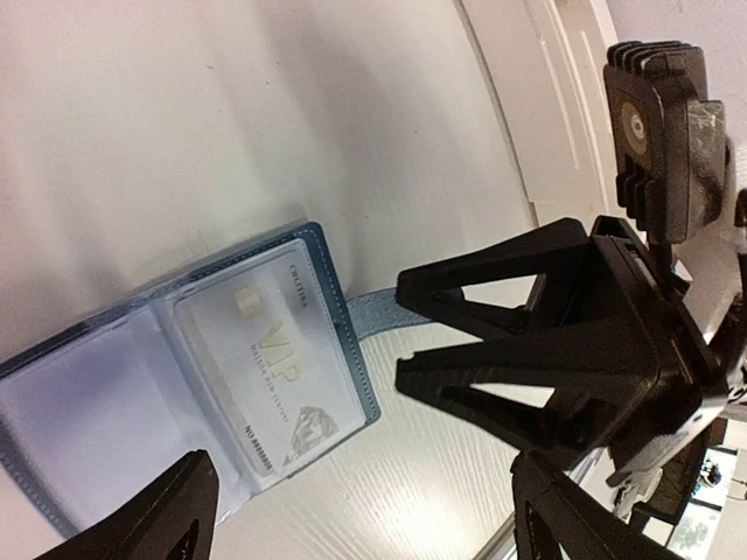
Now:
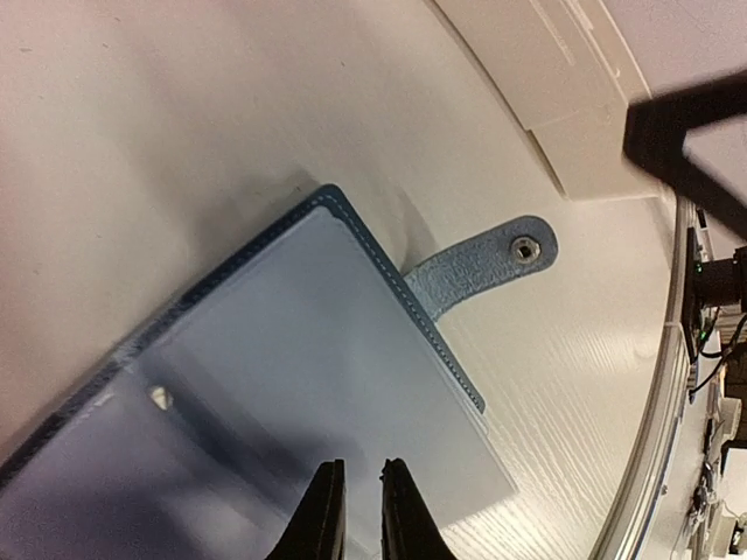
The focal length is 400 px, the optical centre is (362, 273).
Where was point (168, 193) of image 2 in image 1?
[292, 202]
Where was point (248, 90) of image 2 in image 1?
[352, 141]
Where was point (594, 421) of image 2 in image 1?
hidden
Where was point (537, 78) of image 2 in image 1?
[549, 169]
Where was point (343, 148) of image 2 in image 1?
[400, 195]
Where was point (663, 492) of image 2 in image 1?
hidden
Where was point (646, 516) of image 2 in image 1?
hidden
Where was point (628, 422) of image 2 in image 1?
hidden
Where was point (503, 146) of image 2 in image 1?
[508, 211]
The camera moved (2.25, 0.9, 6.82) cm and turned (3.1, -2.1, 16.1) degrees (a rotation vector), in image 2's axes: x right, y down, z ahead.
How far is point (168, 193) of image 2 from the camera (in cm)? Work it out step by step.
Same point in image 1: (292, 202)
Lens distortion: too large to triangulate
Depth: about 9.7 cm
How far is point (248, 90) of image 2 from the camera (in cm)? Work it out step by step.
Same point in image 1: (352, 141)
Lens distortion: too large to triangulate
Depth: about 11.3 cm
